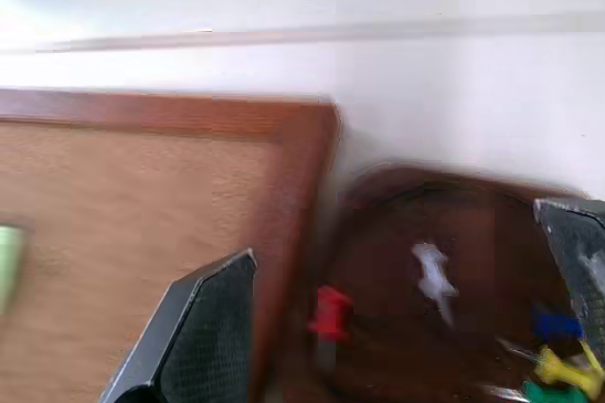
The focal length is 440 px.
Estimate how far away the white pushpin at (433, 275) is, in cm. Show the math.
True span ~ 3.2 cm
Opposite edges: (423, 243), (450, 326)
Span in pixels = sqrt((450 - 423)**2 + (326 - 243)**2) = 87 px
Depth = focal length * true span / span in pixels = 440 * 3.2 / 87 = 16.2 cm
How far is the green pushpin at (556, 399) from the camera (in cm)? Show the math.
True span ~ 1.8 cm
Opposite edges: (526, 399), (586, 400)
Span in pixels = sqrt((586 - 526)**2 + (400 - 399)**2) = 60 px
Depth = focal length * true span / span in pixels = 440 * 1.8 / 60 = 13.2 cm
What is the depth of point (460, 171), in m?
0.185
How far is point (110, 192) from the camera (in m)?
0.199
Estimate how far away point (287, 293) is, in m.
0.159
